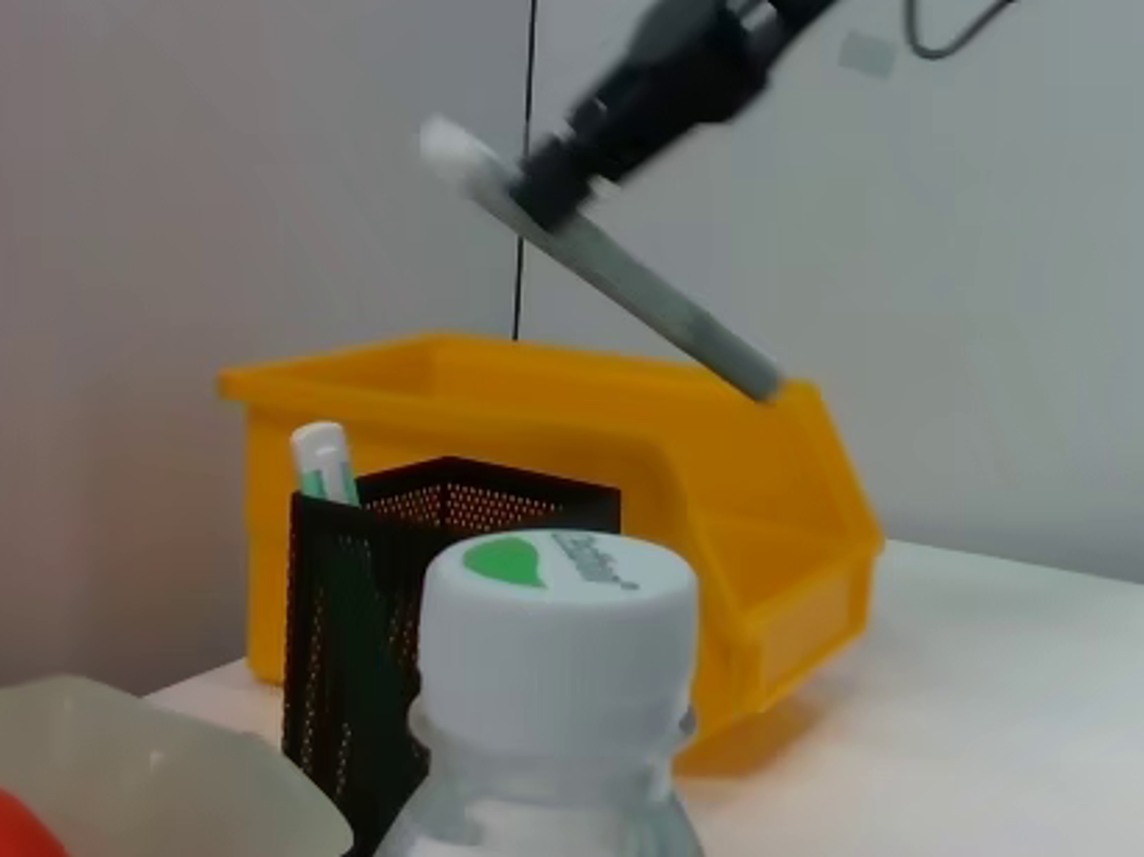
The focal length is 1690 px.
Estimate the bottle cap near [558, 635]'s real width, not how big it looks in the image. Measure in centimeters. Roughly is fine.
3

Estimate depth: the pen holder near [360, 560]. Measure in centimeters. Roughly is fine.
48

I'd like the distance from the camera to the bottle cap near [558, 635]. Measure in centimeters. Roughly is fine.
18

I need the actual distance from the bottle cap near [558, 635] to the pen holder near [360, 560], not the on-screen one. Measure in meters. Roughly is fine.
0.31

